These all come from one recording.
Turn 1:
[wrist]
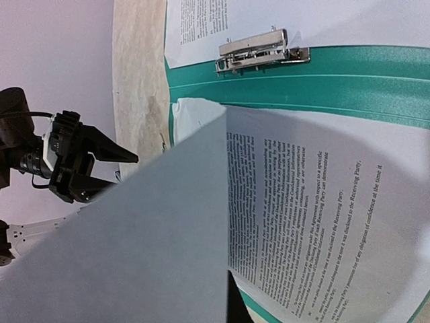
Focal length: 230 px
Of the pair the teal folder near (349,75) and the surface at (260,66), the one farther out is the surface at (260,66).
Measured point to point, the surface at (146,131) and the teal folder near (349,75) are 13.8in apart.
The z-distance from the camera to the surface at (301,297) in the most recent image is 6.6in.
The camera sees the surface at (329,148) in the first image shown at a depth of 5.1in.
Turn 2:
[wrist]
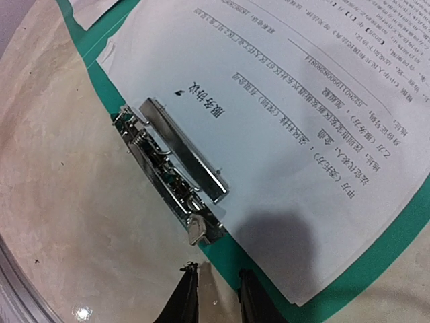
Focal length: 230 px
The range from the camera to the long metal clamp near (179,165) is 4.6in.
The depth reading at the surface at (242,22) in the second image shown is 4.9in.
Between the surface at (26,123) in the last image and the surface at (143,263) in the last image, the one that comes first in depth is the surface at (143,263) in the last image.
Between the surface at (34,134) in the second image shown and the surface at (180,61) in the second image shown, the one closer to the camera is the surface at (180,61) in the second image shown.
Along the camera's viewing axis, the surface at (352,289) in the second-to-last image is 5.0in out.
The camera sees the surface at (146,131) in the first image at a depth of 15.6in.
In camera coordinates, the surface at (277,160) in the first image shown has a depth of 6.6in.
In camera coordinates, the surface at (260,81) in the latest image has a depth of 4.5in.
